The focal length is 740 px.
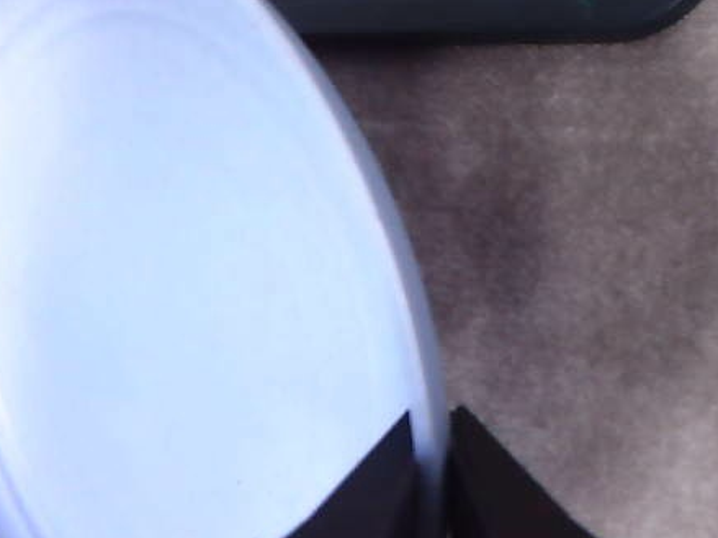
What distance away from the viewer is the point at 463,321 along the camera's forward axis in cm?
19.8

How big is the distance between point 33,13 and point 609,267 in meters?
0.143

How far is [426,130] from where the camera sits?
20.7cm

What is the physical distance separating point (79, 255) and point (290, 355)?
0.243 feet

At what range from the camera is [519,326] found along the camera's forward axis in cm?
18.9

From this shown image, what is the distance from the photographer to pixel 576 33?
0.182m

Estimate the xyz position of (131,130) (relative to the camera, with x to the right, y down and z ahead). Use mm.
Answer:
(-48, -30, 164)

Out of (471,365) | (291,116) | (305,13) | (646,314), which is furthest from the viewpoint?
(305,13)

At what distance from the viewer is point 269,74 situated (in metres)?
0.125

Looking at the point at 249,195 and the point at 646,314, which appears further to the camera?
the point at 646,314

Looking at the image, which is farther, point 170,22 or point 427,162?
point 427,162

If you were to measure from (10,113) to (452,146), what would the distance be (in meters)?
0.111

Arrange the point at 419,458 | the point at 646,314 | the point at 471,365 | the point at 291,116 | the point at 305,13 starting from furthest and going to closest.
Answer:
the point at 305,13 > the point at 471,365 > the point at 646,314 > the point at 291,116 > the point at 419,458

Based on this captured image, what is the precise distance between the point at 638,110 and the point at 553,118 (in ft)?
0.071

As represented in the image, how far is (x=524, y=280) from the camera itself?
0.621 feet

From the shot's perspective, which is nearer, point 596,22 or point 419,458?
point 419,458

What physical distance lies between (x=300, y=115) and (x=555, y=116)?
0.086 meters

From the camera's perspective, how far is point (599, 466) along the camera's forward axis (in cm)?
17.6

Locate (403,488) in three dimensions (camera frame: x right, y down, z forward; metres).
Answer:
(0.006, 0.027, 0.093)

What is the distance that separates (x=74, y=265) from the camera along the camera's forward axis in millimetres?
194

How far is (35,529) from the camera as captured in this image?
21.9 centimetres

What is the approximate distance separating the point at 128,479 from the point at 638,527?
0.414 feet

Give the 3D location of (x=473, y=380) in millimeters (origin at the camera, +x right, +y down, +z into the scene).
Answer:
(30, 30, 195)
